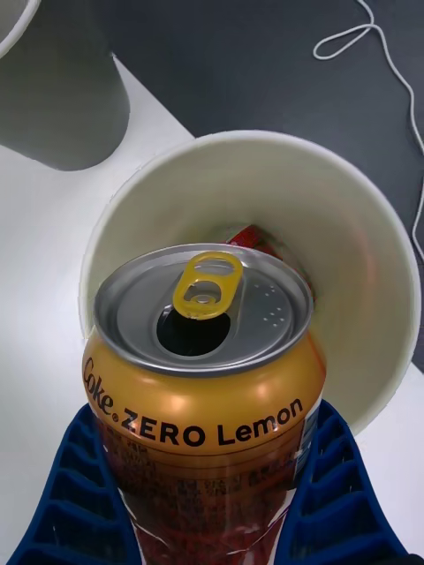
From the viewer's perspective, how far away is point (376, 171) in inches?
42.42

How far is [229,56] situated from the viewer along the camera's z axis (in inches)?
43.00

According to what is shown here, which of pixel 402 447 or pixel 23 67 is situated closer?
pixel 23 67

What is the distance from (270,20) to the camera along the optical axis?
3.616 ft

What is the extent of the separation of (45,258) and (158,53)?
945mm

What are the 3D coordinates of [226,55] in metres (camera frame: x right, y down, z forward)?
(0.058, -0.733, 1.092)

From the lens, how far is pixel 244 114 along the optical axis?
1.089 meters

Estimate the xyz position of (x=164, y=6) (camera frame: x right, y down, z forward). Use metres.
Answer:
(-0.141, -0.899, 1.104)

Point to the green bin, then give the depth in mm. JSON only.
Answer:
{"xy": [253, 237], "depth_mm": 385}

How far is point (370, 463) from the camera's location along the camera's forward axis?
1.474 feet

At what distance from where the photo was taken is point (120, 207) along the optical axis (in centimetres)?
22.6

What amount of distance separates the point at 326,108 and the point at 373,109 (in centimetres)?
14.7

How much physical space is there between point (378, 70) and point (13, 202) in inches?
45.68

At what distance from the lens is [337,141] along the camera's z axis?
1.086 metres

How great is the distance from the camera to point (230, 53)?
109.3 cm

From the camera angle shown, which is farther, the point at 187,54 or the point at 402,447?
the point at 187,54

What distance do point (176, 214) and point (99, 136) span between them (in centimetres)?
18.7

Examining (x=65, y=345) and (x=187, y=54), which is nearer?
(x=65, y=345)
